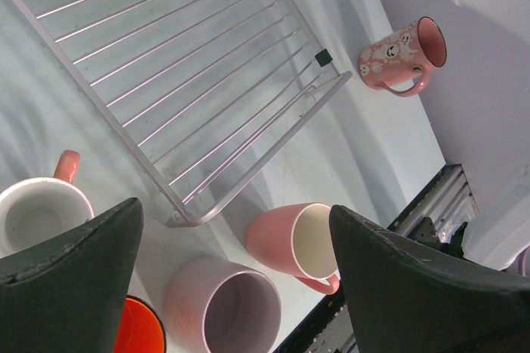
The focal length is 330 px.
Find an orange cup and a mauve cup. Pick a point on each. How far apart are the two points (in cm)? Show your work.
Orange cup: pixel (141, 330), depth ~ 29.4 cm
Mauve cup: pixel (221, 307), depth ~ 38.1 cm
Difference across the image ~ 7.0 cm
Depth difference = 38.1 - 29.4 = 8.7 cm
Distance = sqrt(difference across the image**2 + depth difference**2) = sqrt(7.0**2 + 8.7**2) = 11.2 cm
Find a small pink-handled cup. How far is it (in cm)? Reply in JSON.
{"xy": [402, 58], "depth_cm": 53.2}
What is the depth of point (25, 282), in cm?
6.8
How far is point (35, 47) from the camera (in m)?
0.320
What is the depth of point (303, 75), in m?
0.520
